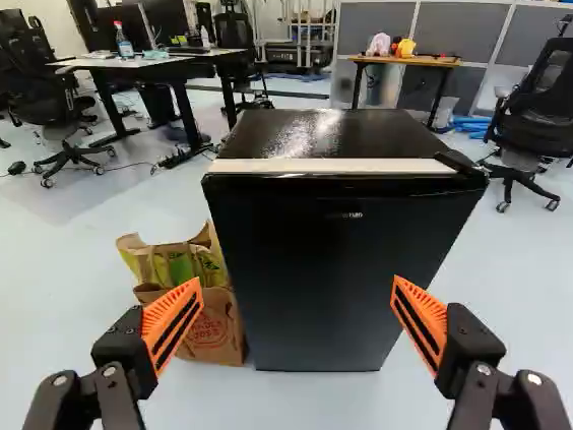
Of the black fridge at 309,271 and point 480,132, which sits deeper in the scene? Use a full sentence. Of the two, the black fridge at 309,271 and point 480,132, the farther is point 480,132.
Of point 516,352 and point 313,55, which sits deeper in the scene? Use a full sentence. Of the two, point 516,352 and point 313,55, the farther is point 313,55.
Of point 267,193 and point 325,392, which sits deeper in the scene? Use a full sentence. Of the two, point 267,193 and point 325,392, the farther is point 325,392.
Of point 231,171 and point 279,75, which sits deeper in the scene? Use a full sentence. Of the two, point 231,171 and point 279,75, the farther is point 279,75.
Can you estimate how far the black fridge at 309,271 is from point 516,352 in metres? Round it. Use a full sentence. distance from point 516,352 to the black fridge at 309,271 is roughly 1.00 metres
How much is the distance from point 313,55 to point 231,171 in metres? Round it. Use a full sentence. In the real scene, point 313,55 and point 231,171 are separated by 5.77 metres, point to point.
